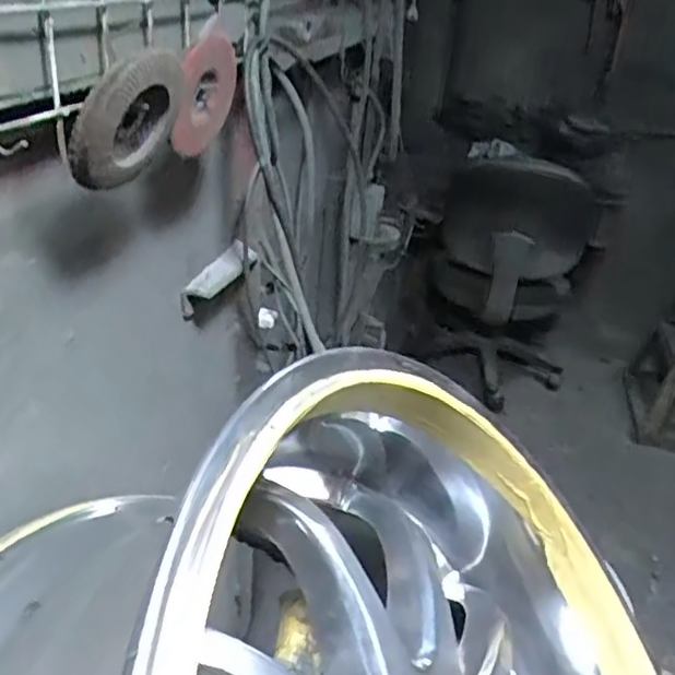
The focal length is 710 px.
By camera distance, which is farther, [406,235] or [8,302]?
[406,235]

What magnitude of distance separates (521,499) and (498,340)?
166.0cm

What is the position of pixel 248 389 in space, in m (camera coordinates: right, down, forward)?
(-0.111, 0.065, 0.880)

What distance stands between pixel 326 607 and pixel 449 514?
0.595 feet

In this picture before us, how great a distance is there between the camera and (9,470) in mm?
517

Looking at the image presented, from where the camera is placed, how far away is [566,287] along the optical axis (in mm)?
2044

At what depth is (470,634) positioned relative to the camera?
1.669 feet

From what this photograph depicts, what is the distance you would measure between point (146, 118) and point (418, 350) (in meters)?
1.762

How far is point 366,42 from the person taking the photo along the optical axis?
1.113 m

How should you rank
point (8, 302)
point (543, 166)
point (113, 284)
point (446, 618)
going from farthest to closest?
1. point (543, 166)
2. point (113, 284)
3. point (8, 302)
4. point (446, 618)

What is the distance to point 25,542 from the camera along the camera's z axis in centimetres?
44.4

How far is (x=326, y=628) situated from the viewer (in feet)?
1.245

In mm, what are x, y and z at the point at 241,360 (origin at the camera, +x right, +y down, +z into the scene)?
(-116, 28, 858)

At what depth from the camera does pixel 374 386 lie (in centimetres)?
39.6

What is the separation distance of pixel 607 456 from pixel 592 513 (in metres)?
0.252

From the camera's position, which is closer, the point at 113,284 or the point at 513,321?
the point at 113,284

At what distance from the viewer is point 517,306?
204.3cm

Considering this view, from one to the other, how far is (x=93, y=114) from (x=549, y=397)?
1848mm

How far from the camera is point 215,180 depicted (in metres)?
0.705

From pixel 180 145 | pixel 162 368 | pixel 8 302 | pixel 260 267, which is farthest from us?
pixel 260 267

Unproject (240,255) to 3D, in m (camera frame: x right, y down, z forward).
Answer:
(-0.105, -0.089, 0.767)

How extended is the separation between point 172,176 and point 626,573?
142.6 centimetres

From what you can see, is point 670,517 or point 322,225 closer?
point 322,225
